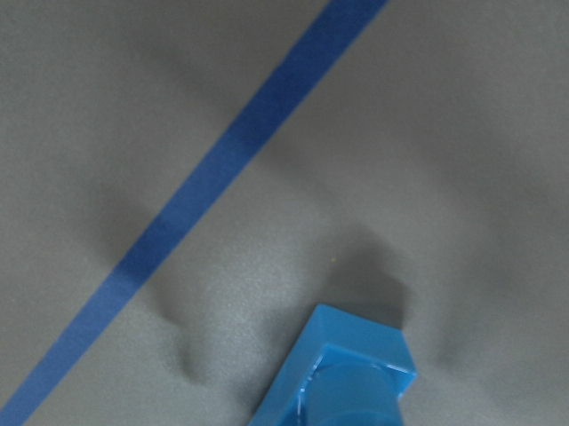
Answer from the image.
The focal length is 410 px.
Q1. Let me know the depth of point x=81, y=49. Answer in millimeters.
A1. 97 mm

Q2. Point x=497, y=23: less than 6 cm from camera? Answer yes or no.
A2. no

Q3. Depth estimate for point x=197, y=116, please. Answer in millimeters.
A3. 105 mm

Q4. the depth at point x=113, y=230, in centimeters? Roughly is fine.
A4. 12 cm

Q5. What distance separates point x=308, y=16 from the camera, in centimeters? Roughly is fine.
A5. 10 cm

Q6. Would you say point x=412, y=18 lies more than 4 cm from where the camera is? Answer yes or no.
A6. yes

